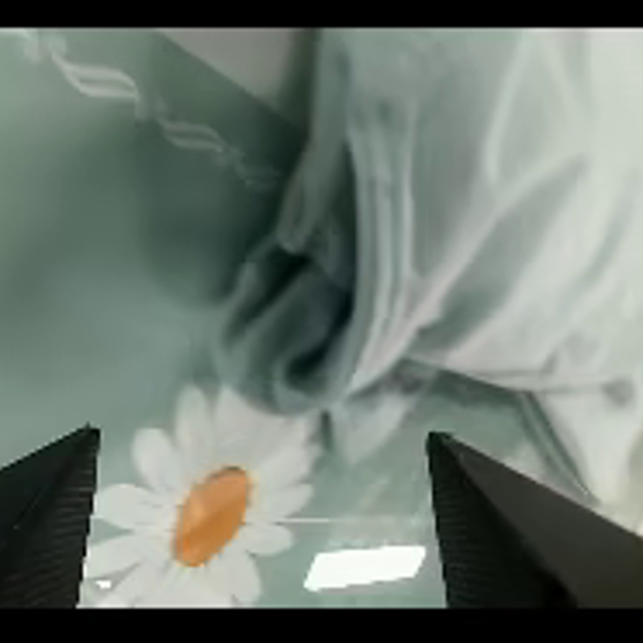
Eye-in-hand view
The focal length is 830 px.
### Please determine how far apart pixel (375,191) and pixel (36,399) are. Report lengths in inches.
~6 in

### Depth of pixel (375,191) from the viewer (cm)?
Close to 31 cm.

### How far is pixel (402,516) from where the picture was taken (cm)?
Around 43 cm.

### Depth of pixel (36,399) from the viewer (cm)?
Depth: 22 cm.

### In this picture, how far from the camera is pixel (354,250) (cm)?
About 31 cm.

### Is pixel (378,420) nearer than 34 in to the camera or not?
Yes

